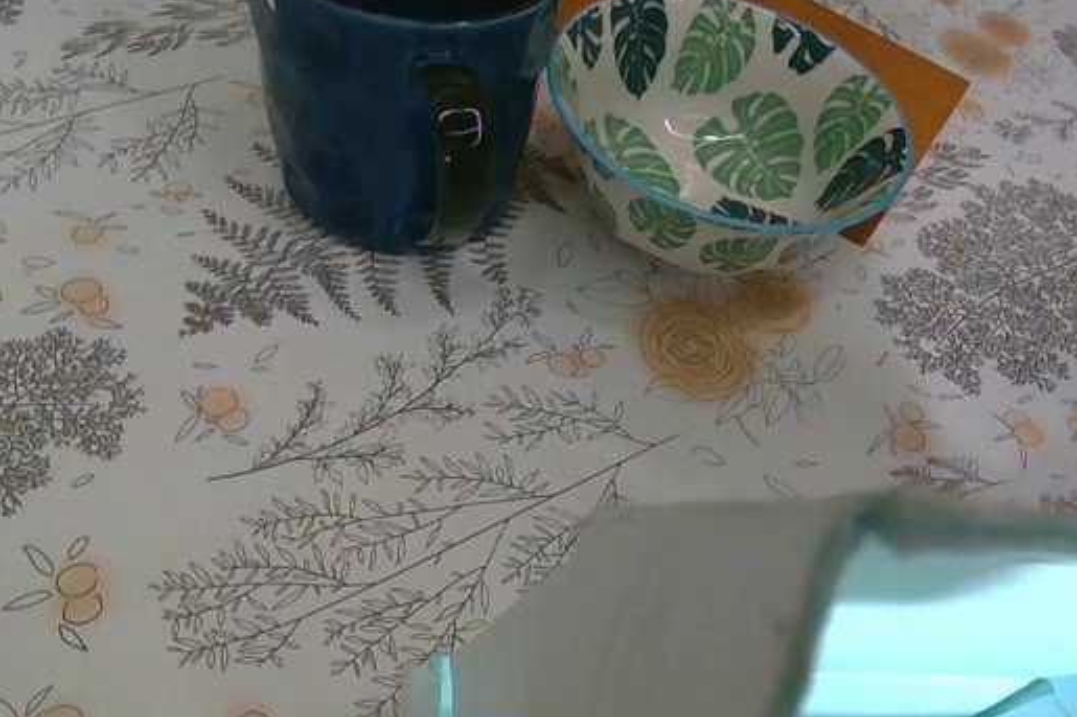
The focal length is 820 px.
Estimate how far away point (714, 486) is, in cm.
25.0
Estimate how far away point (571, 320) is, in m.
0.274
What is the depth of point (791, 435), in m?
0.265
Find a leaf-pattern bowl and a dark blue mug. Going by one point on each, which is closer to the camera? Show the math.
Leaf-pattern bowl: at (735, 139), depth ≈ 31.5 cm
Dark blue mug: at (400, 70), depth ≈ 21.1 cm
Comparison: 21.1 < 31.5
Closer: dark blue mug
